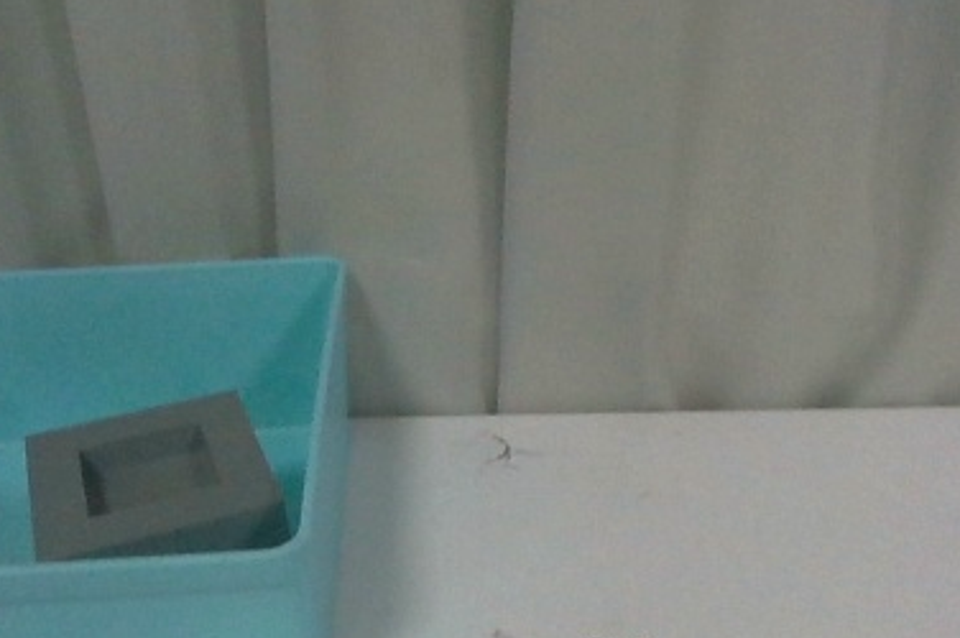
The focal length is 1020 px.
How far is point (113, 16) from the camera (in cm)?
44.5
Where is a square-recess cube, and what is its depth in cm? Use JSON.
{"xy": [164, 481], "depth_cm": 41.5}
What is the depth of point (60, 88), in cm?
47.8
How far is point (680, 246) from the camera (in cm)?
52.5
